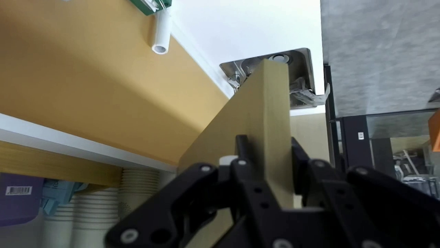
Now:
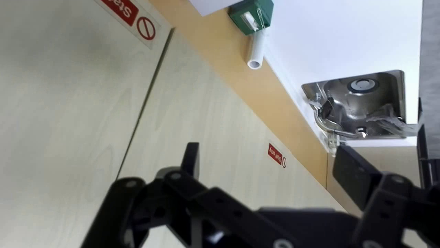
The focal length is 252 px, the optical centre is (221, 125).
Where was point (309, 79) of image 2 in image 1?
[225, 59]
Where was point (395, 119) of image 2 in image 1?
[307, 91]
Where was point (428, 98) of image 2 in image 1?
[336, 66]
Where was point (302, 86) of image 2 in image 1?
[220, 65]
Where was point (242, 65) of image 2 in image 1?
[146, 50]
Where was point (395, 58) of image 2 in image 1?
[301, 37]
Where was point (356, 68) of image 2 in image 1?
[268, 46]
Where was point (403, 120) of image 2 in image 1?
[313, 92]
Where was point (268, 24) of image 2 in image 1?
[169, 4]
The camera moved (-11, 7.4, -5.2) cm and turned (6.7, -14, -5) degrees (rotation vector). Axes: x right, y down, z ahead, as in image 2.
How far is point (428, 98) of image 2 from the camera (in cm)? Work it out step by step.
Match in image 1: (336, 66)
Lens distortion: small
With the camera's turn undone = (336, 66) rotated by (-6.7, 14, 5) degrees = (423, 104)
Shift in y = 104 − 98 = 6 px, too small to triangulate
Estimated depth ≈ 294.7 cm
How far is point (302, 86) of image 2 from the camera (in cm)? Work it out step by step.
Match in image 1: (220, 65)
Lens distortion: small
With the camera's turn undone = (220, 65) rotated by (-6.7, 14, 5) degrees = (286, 97)
Shift in x = 286 − 302 = -16 px
Pixels from centre = 286 − 221 = 65 px
Depth = (focal length × move right − pixels from centre × move ahead) / shift = (252 × (-11) − 65 × (-5.2)) / (-16) = (-2772 − (-338)) / (-16) = -2434 / (-16) = 152.1 cm
